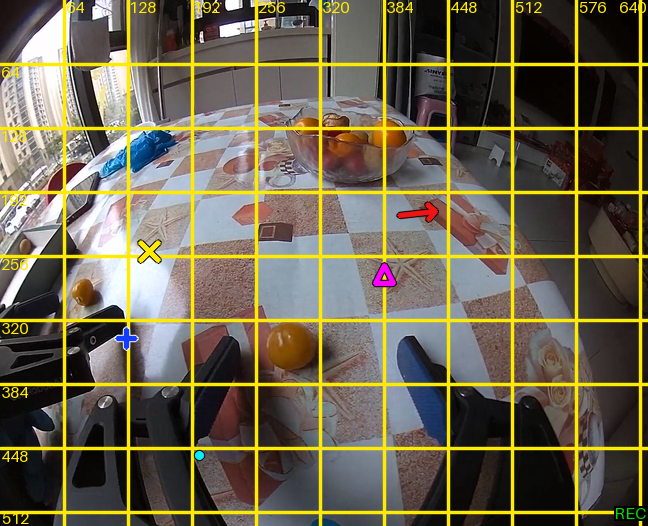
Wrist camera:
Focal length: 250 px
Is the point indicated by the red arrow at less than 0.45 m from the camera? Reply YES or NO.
YES.
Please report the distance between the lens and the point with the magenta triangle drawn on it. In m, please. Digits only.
0.151
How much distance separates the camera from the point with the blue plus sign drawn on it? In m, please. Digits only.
0.119
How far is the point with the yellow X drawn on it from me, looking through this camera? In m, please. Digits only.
0.167
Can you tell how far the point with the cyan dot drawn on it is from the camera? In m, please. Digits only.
0.084
